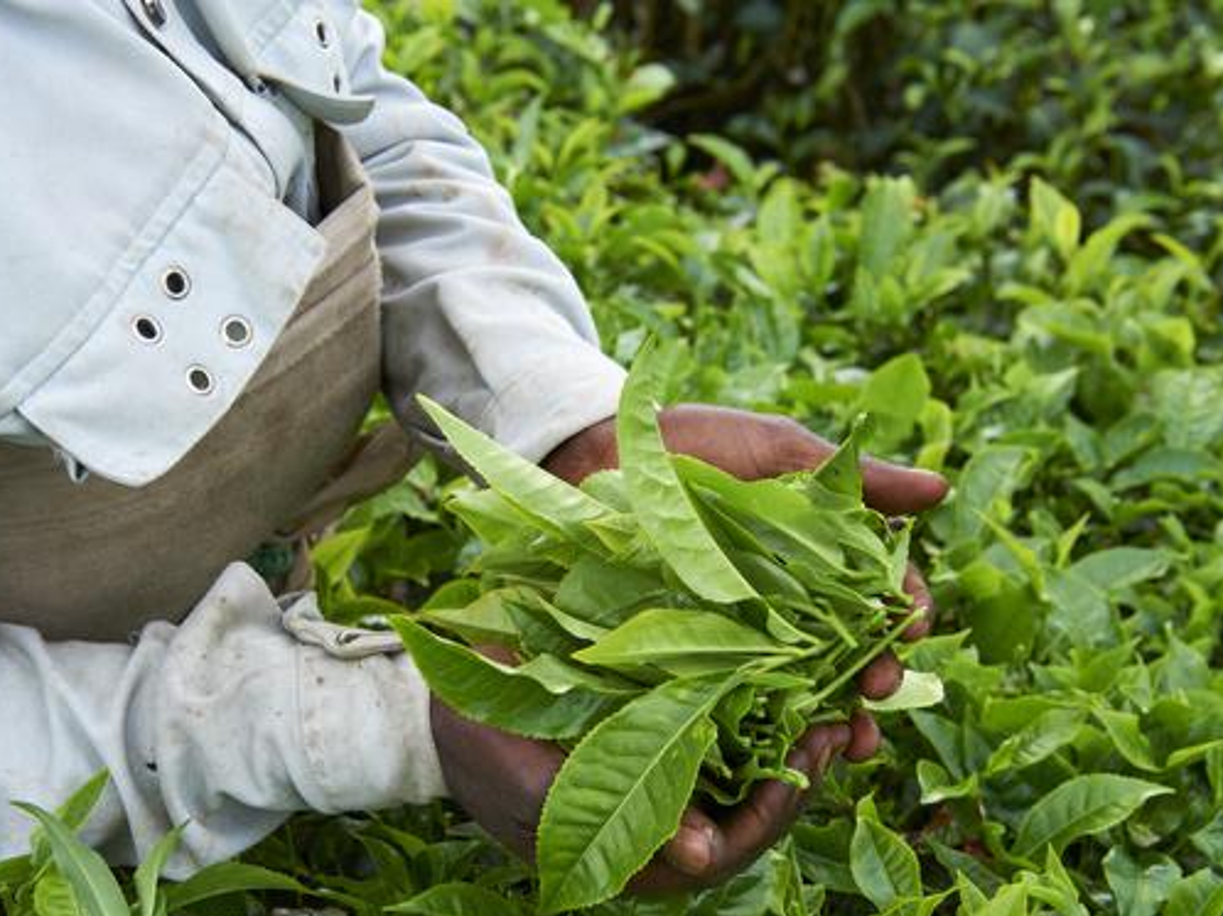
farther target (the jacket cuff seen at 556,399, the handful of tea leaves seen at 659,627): The jacket cuff
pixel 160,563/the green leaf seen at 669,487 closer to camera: The green leaf seen at 669,487
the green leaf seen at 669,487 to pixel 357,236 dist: 21.4 cm
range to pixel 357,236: 99.2 cm
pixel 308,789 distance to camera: 90.7 cm
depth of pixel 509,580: 92.1 cm
